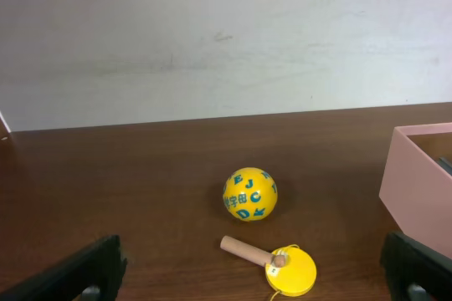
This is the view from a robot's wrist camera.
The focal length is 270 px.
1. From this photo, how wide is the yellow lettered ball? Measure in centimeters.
6.5 centimeters
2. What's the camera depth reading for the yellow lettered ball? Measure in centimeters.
32.0 centimeters
